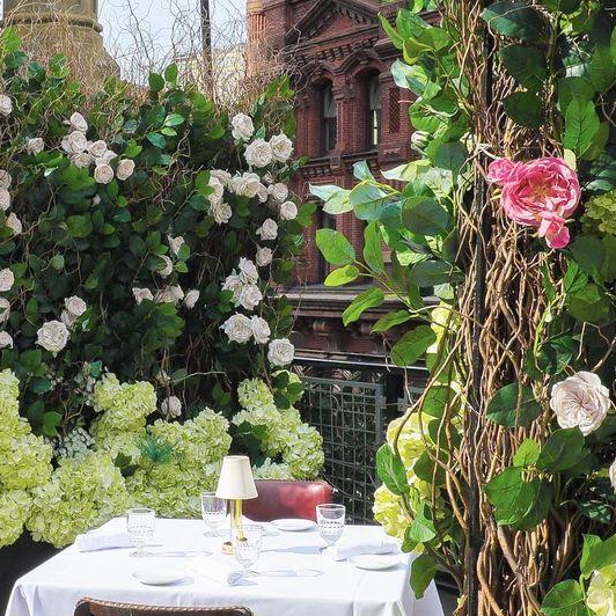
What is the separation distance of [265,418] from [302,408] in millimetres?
1425

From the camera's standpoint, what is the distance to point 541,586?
2296 millimetres

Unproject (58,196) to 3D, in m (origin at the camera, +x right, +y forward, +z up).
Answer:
(-1.30, 6.12, 0.58)

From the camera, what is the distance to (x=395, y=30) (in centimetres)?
246

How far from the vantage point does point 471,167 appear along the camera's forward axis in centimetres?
237

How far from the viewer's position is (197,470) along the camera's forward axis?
22.0ft

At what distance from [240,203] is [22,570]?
2.44m

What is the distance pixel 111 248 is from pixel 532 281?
4.51 meters

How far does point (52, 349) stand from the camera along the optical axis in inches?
237

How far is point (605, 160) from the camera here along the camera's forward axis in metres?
2.13

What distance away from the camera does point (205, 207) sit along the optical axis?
676 centimetres

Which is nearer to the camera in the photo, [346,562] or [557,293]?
[557,293]

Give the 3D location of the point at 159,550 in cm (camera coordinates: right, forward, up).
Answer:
(-57, 453, -92)

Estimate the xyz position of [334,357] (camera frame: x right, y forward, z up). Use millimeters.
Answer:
(180, 8497, -347)

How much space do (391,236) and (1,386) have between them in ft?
12.2

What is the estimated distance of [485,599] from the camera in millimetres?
2375

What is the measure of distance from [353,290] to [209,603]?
2763 centimetres

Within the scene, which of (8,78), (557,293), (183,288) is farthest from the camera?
(183,288)

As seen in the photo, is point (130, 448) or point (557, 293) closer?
point (557, 293)

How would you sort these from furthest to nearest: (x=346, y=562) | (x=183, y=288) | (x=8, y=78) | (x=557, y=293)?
(x=183, y=288)
(x=8, y=78)
(x=346, y=562)
(x=557, y=293)

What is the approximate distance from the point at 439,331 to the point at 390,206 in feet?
0.96

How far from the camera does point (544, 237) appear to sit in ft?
6.73

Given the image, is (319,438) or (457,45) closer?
(457,45)
